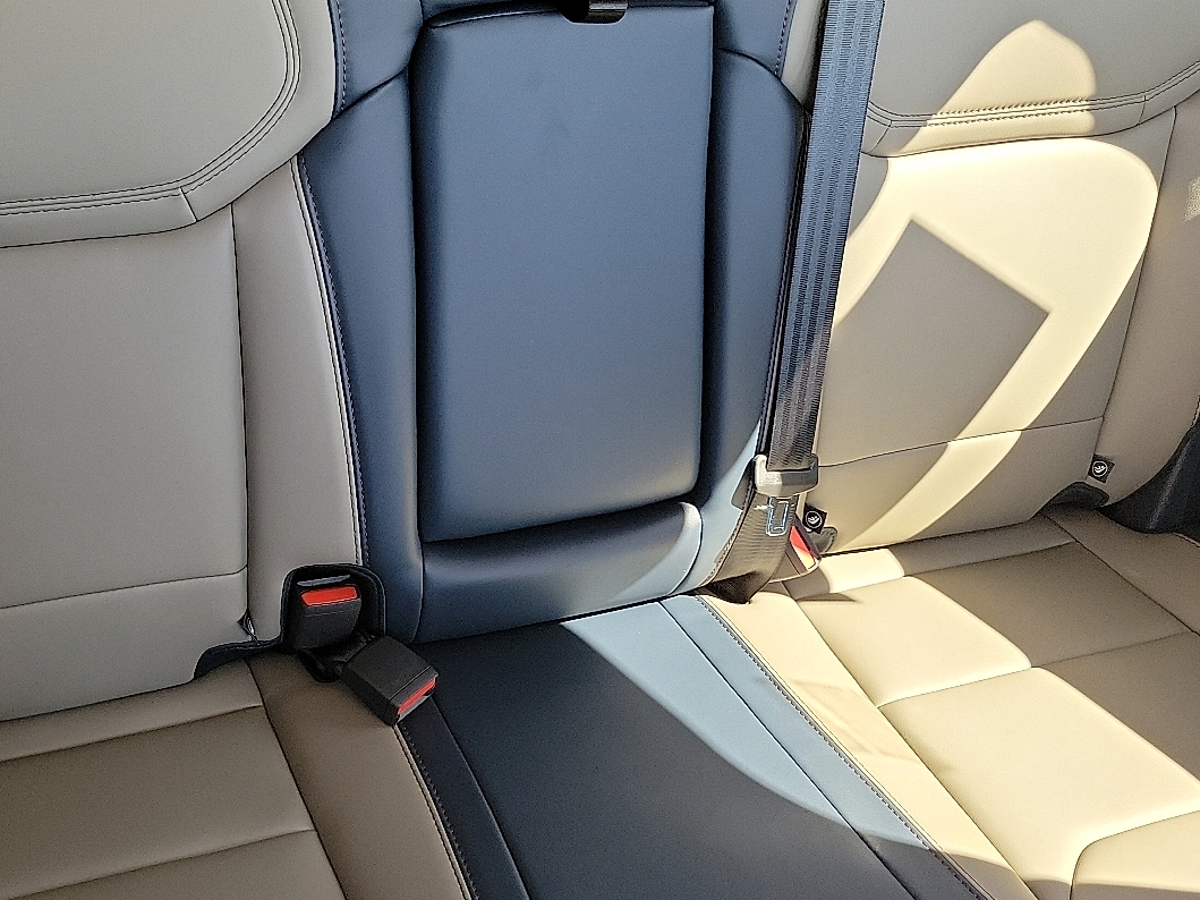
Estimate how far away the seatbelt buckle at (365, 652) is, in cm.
96.8
